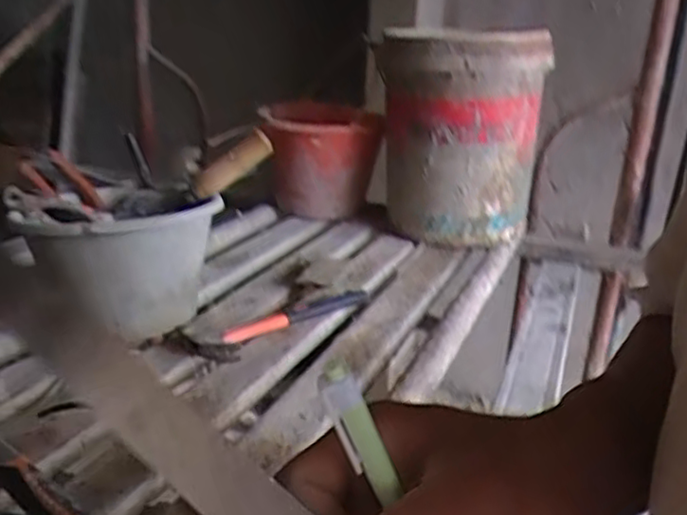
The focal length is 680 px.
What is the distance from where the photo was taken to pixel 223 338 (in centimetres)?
81.4

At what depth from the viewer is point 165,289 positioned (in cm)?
81.7

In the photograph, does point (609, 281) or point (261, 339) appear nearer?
point (261, 339)

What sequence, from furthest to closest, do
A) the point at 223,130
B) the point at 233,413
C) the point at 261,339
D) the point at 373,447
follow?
the point at 223,130, the point at 261,339, the point at 233,413, the point at 373,447

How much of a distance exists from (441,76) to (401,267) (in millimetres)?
315

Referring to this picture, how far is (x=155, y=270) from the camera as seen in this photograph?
0.791 meters

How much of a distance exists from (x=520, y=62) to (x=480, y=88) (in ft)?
0.266

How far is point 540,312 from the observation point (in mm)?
1149

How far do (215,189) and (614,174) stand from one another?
4.676ft

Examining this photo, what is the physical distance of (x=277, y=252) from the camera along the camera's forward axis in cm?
118.0

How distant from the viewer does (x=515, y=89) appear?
1.122 m

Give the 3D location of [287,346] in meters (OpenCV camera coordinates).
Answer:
(-0.069, 0.109, 0.835)

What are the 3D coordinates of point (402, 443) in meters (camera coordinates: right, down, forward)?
(0.021, 0.068, 0.247)

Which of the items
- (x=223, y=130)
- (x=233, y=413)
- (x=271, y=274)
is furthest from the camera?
(x=223, y=130)

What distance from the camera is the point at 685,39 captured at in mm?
1343

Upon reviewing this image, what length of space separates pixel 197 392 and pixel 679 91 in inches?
47.35

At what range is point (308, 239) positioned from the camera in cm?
124.2

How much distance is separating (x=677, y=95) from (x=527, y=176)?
0.456m

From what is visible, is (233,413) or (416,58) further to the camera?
(416,58)

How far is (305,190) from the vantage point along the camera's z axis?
4.495 feet

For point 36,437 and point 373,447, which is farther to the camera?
point 36,437

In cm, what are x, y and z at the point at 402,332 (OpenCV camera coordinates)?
(7.9, 10.1, 90.7)

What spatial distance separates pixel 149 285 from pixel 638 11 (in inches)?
55.53
